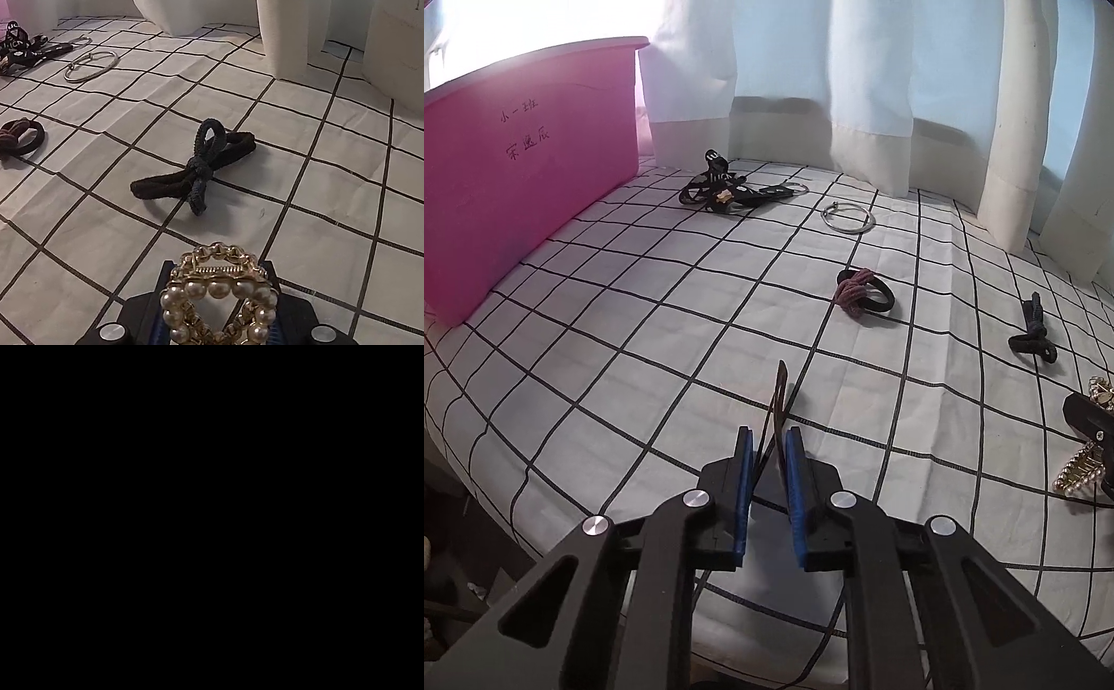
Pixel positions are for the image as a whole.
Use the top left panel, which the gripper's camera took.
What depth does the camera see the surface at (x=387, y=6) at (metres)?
The surface at (x=387, y=6) sits about 0.186 metres away.
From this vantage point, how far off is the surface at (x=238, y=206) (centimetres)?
15.3 centimetres, roughly.
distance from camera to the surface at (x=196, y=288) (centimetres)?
The surface at (x=196, y=288) sits about 8.5 centimetres away.
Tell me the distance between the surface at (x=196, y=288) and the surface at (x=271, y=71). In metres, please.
roughly 0.197 metres
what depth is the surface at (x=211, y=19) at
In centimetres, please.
Its depth is about 33.4 centimetres.
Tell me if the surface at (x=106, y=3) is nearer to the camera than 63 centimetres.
Yes.
